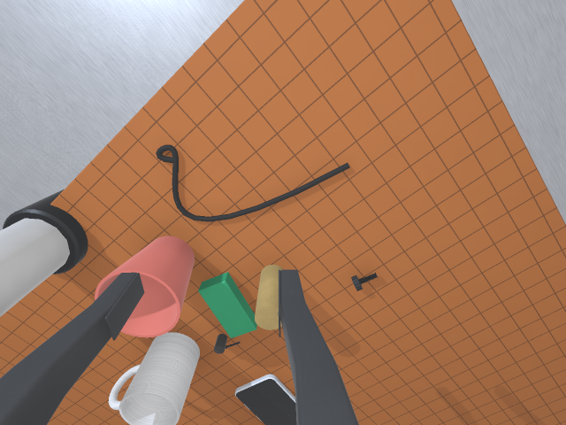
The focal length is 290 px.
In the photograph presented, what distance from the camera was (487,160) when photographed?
0.327 metres

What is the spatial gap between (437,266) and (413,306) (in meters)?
0.069

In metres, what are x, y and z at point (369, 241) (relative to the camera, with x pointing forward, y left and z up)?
(0.369, -0.108, -0.036)

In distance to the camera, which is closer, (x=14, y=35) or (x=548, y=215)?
(x=548, y=215)

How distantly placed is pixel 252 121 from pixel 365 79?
4.84 inches

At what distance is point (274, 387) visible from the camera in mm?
465

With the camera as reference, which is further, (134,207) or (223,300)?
(223,300)

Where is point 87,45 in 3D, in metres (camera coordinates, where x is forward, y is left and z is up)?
(1.126, 0.745, 0.637)

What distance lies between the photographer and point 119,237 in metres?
0.373

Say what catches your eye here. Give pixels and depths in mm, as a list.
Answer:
- cup (156, 300): 352 mm
- cylinder (268, 298): 323 mm
- block (228, 305): 384 mm
- mug (159, 380): 365 mm
- phone (269, 400): 477 mm
- cap (220, 343): 416 mm

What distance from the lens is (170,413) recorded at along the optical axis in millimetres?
392

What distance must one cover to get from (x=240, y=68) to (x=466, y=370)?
53.1 centimetres

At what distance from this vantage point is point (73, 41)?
112.1 cm

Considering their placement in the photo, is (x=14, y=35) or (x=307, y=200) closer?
(x=307, y=200)

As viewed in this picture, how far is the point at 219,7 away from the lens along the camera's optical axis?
1072 mm

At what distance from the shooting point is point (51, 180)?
4.400 feet

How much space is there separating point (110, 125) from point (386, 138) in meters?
1.280

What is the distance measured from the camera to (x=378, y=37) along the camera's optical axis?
0.926 feet
